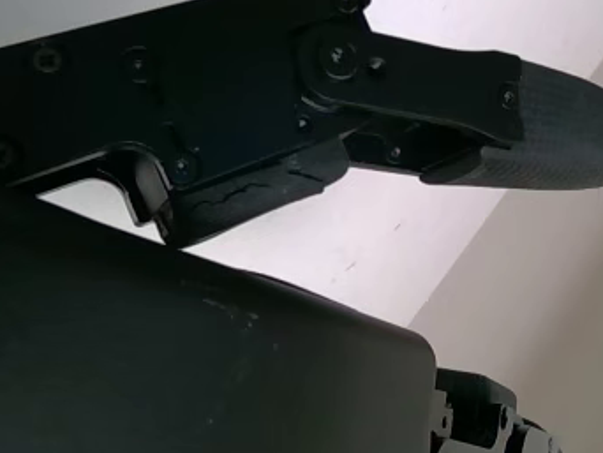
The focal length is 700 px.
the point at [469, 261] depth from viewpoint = 737 mm
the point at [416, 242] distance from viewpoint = 604 mm
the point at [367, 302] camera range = 595 mm
